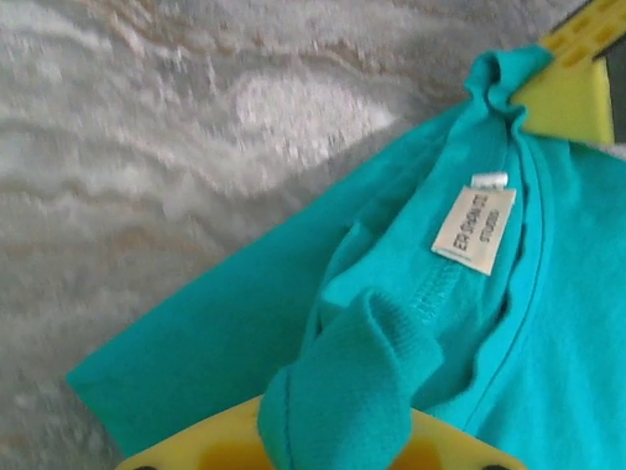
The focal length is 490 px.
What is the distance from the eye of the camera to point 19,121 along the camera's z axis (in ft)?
0.446

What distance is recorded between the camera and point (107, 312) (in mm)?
132

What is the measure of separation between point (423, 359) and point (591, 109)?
159 mm

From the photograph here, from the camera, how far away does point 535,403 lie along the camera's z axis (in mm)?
145

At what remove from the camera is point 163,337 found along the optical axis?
0.127 meters

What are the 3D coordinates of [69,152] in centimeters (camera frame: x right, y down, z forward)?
(-7.1, -2.4, 14.0)

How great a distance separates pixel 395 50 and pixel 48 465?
0.663 feet

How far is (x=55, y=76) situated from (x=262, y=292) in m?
0.091

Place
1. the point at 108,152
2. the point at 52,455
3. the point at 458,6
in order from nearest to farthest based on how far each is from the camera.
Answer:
the point at 52,455, the point at 108,152, the point at 458,6

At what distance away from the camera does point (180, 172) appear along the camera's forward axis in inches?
6.07

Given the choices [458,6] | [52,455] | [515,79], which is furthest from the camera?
[458,6]

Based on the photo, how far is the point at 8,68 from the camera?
5.46 inches

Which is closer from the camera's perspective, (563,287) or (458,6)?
(563,287)

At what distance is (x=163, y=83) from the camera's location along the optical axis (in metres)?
0.161

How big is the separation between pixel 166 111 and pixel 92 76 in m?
0.024

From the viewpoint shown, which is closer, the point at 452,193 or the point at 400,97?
the point at 452,193

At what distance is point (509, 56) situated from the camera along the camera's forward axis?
0.189 meters

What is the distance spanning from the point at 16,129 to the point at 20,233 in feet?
0.101

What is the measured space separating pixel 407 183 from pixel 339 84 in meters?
0.054

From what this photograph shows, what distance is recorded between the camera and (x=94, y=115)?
147 mm

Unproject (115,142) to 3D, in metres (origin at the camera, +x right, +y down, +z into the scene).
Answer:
(-0.060, -0.028, 0.147)

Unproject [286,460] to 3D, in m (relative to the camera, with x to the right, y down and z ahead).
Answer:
(-0.003, 0.027, 0.058)

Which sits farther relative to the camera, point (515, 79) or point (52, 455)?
point (515, 79)
